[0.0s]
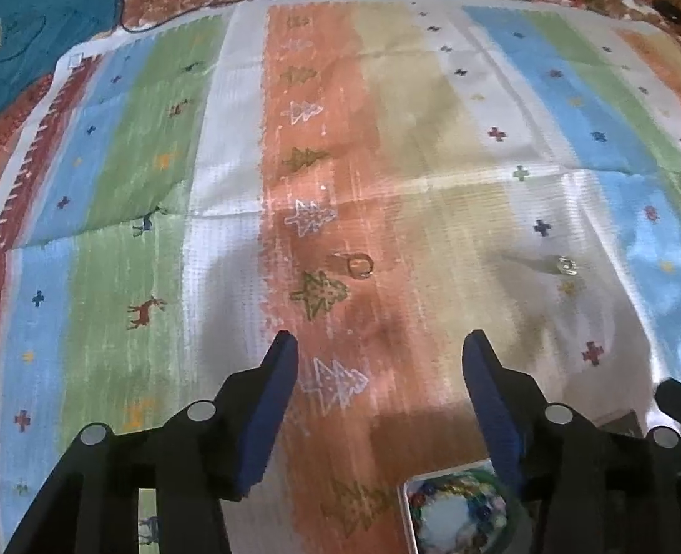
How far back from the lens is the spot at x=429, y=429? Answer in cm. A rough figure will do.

23

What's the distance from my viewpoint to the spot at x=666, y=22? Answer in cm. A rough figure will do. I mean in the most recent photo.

51

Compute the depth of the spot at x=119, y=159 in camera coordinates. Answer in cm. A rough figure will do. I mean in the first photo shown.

35

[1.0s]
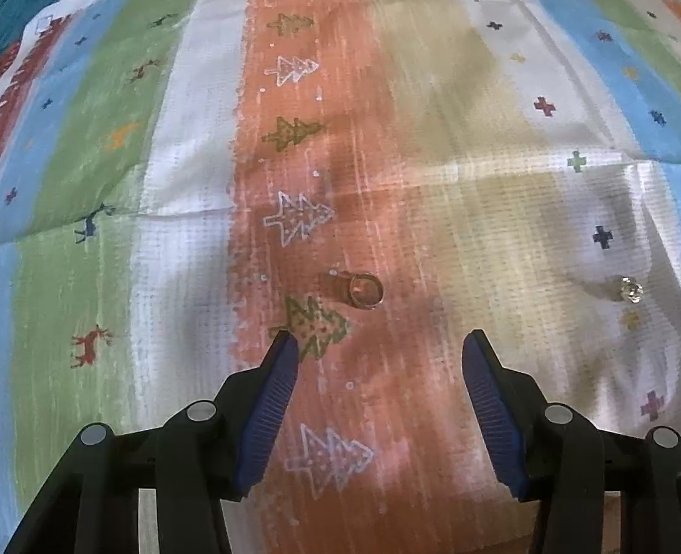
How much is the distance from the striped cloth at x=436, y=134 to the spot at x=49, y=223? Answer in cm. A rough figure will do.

29

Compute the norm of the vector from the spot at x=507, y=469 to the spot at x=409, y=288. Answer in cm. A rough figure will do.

14

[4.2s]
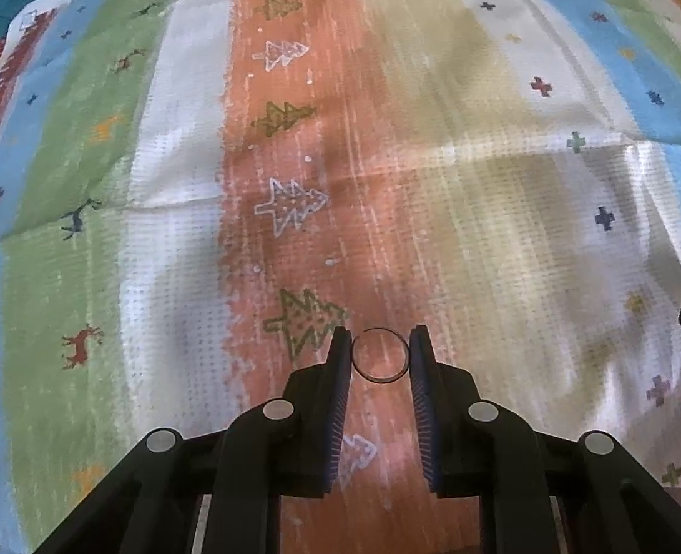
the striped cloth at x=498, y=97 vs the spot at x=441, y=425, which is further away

striped cloth at x=498, y=97

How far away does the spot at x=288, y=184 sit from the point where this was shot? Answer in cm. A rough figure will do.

22

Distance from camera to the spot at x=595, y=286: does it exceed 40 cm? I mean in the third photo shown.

no

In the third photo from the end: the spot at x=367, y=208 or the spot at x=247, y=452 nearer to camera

spot at x=247, y=452

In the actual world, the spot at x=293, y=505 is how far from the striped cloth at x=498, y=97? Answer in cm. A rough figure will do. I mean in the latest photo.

28

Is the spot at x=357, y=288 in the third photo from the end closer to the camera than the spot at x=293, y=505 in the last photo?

no

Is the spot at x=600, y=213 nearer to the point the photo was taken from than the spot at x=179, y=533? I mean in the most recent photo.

no

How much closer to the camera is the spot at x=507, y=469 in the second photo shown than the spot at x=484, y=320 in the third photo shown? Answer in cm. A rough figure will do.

12

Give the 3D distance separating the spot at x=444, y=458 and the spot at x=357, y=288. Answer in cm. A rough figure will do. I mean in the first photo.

13

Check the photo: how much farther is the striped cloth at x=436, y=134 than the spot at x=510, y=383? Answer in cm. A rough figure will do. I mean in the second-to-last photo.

15

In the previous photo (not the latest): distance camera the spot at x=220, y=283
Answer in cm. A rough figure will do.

21

